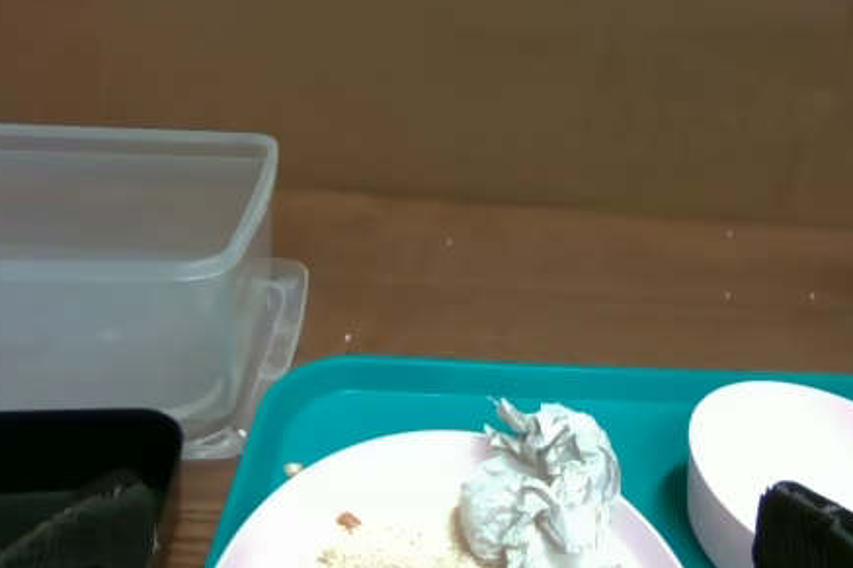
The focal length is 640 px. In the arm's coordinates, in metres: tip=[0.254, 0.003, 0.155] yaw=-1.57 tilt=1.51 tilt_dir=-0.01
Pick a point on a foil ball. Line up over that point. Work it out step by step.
Foil ball: pixel (541, 496)
Spot straight below the gripper: below the image
Error right in the image: about 0.045 m
Error up in the image: about 0.106 m
Image right, in the arm's axes = (cos(yaw), sin(yaw)) = (cos(-1.57), sin(-1.57)) = (0.001, -1.000)
Image up, in the arm's axes = (-sin(yaw), cos(yaw)) = (1.000, 0.001)
Move = error right * image right + error up * image up = 0.045 * (0.001, -1.000) + 0.106 * (1.000, 0.001) = (0.106, -0.045) m
Goal = tip + move = (0.254, 0.003) + (0.106, -0.045) = (0.360, -0.042) m
Distance to move = sqrt(0.106^2 + (-0.045)^2) = 0.115 m
Lined up to begin with (within 0.02 m)? 0.115 >= 0.02, so no
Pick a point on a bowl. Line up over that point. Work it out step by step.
Bowl: pixel (836, 467)
Spot straight below the gripper: below the image
Error right in the image: about 0.204 m
Error up in the image: about 0.159 m
Image right, in the arm's axes = (cos(yaw), sin(yaw)) = (cos(-1.57), sin(-1.57)) = (0.001, -1.000)
Image up, in the arm's axes = (-sin(yaw), cos(yaw)) = (1.000, 0.001)
Move = error right * image right + error up * image up = 0.204 * (0.001, -1.000) + 0.159 * (1.000, 0.001) = (0.159, -0.204) m
Goal = tip + move = (0.254, 0.003) + (0.159, -0.204) = (0.413, -0.201) m
Distance to move = sqrt(0.159^2 + (-0.204)^2) = 0.259 m
Lined up to begin with (within 0.02 m)? 0.259 >= 0.02, so no
